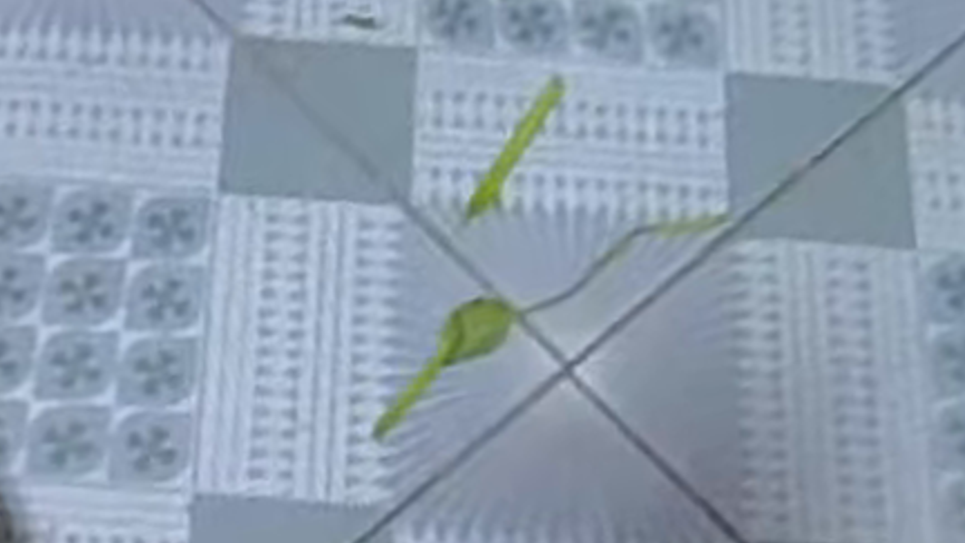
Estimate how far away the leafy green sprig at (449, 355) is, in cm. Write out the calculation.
Edge pixels: (374, 427), (521, 310)
True size ≈ 7.5 cm
Apparent size = √((521 − 374)² + (427 − 310)²) = 188 px
Focal length ≈ 1790 px
Depth = focal length × true size / apparent size = 1790 × 7.5 / 188 = 71.4 cm
